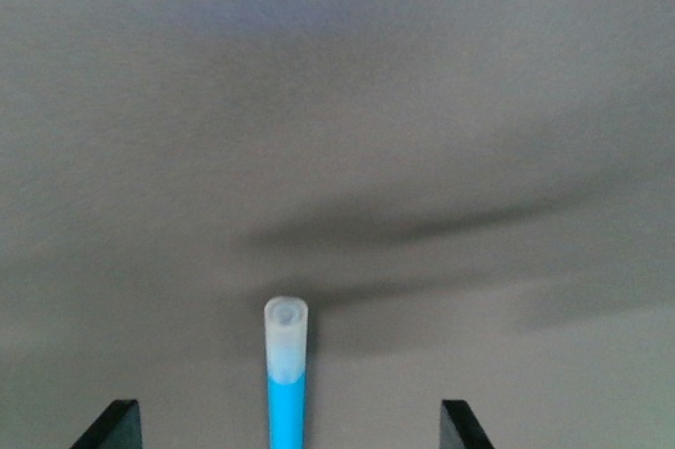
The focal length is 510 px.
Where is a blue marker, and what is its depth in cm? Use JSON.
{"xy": [285, 314], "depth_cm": 17.8}
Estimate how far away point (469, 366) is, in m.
0.201
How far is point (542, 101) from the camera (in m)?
0.127
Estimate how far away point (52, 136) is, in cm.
14.1
